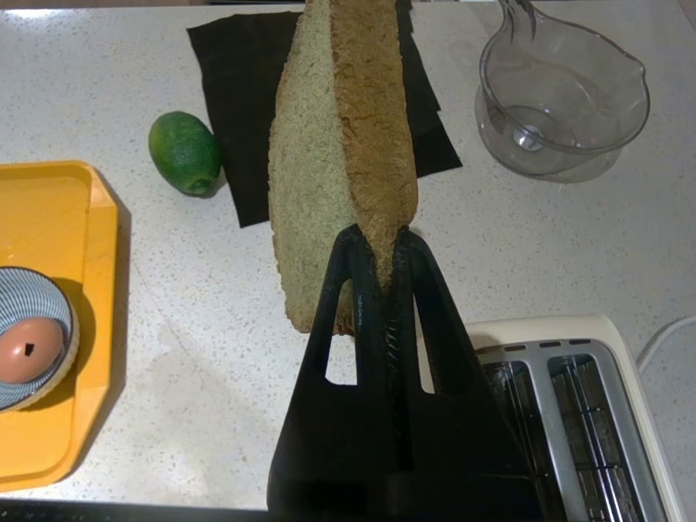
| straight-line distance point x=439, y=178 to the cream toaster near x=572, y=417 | 31.7 centimeters |
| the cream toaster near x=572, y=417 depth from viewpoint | 29.0 centimeters |
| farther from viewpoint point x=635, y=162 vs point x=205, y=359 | point x=635, y=162 |
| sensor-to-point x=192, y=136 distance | 46.7 centimeters |
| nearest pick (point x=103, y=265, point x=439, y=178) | point x=103, y=265 |
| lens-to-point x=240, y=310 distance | 46.4 centimeters |
